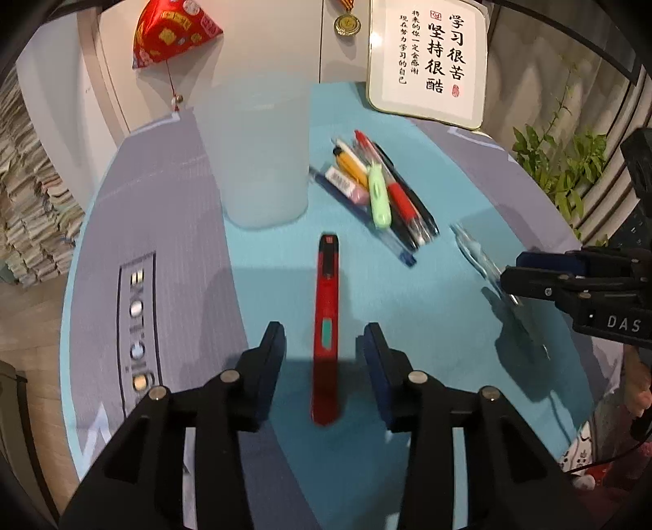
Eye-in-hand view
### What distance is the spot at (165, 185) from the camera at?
I'd say 207 mm.

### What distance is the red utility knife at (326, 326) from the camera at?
I'd say 139 mm.

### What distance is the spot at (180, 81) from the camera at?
I'd say 393 mm.

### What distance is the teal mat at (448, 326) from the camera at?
I'd say 149 mm.

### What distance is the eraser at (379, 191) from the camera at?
I'd say 180 mm.

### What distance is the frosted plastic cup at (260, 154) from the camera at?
I'd say 128 mm.

